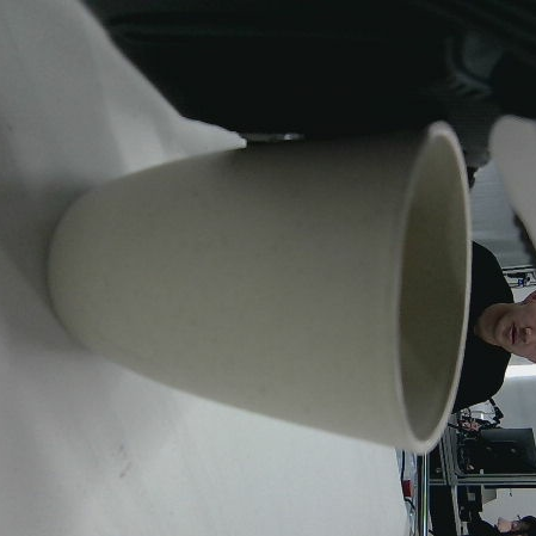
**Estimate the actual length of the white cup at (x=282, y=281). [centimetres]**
11.6 centimetres

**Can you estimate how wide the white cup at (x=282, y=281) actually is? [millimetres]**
62 millimetres

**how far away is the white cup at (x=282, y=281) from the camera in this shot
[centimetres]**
10.5 centimetres

